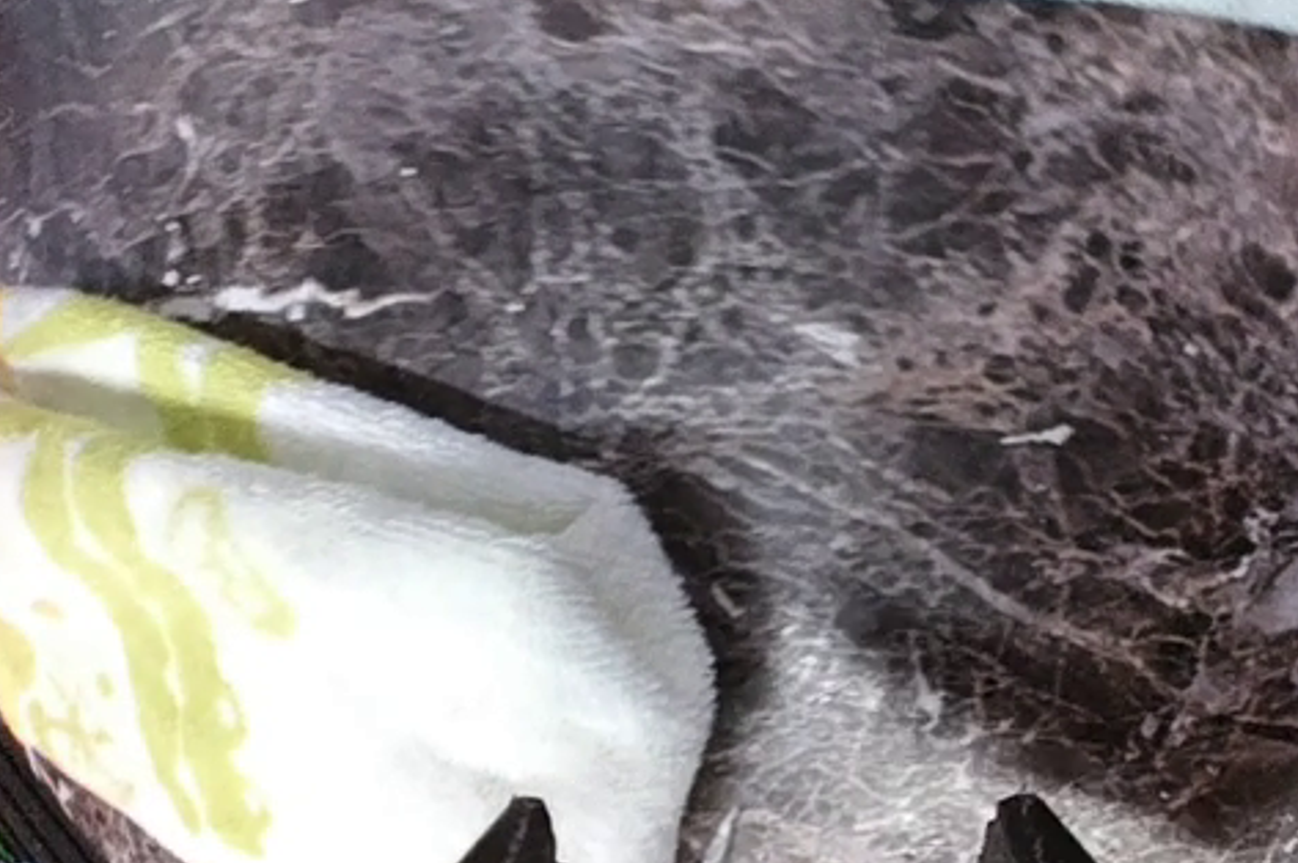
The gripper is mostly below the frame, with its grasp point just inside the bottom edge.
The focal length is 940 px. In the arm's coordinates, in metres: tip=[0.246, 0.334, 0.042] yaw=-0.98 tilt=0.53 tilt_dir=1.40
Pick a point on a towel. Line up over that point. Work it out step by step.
Towel: pixel (314, 625)
Spot straight below the gripper: (868, 721)
Error right in the picture ≈ -0.086 m
Error up in the picture ≈ 0.007 m
Picture right, in the arm's axes = (cos(yaw), sin(yaw)) = (cos(-0.98), sin(-0.98)) = (0.557, -0.830)
Picture up, in the arm's axes = (-sin(yaw), cos(yaw)) = (0.830, 0.557)
Move = error right × picture right + error up × picture up = -0.086 × (0.557, -0.830) + 0.007 × (0.830, 0.557) = (-0.042, 0.075) m
New position = tip + move = (0.246, 0.334) + (-0.042, 0.075) = (0.204, 0.409) m
Length of the move = √((-0.042)² + 0.075²) = 0.086 m
Lined up to begin with (within 0.02 m)? 0.086 ≥ 0.02, so no
